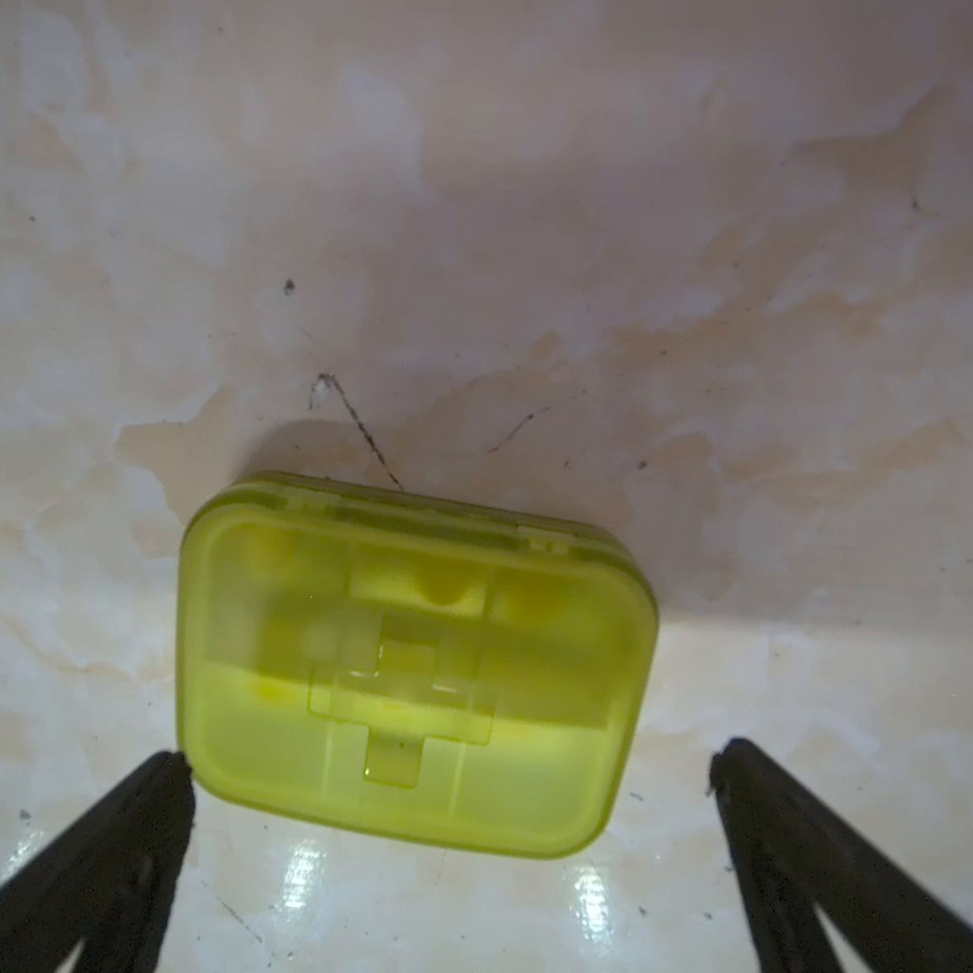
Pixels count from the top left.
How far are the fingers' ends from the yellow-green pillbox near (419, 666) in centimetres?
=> 2.5 centimetres
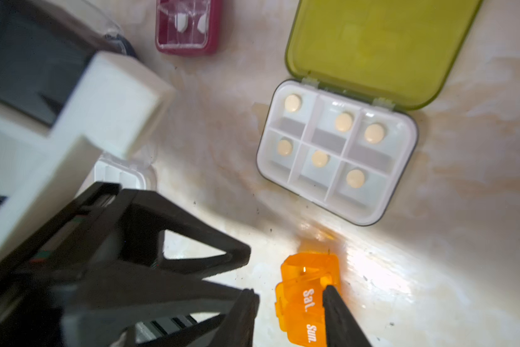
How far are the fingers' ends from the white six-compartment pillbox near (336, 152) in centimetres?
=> 9.2 centimetres
